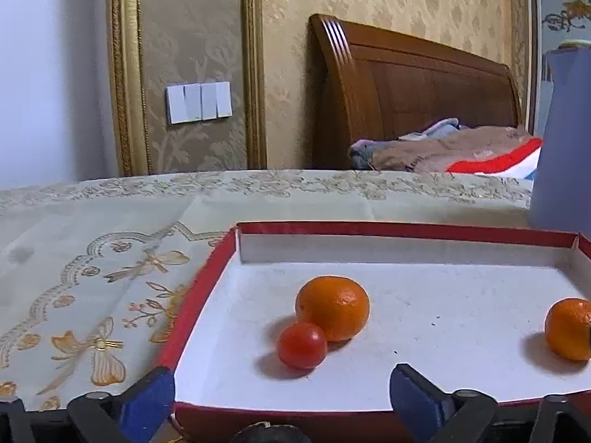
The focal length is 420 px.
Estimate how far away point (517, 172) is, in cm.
125.0
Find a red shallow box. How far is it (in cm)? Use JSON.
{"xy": [459, 300], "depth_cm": 28.4}
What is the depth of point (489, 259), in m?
0.327
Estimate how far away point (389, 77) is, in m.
1.290
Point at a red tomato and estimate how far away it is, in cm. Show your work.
Location: (301, 343)
Edges: (277, 343), (327, 348)
Span in the image = sqrt((327 - 277)^2 + (348 - 343)^2) = 50 px
Actual span: about 2.7 cm
Distance from the camera = focal length * actual span / span in the image = 420 * 2.7 / 50 = 22.7 cm
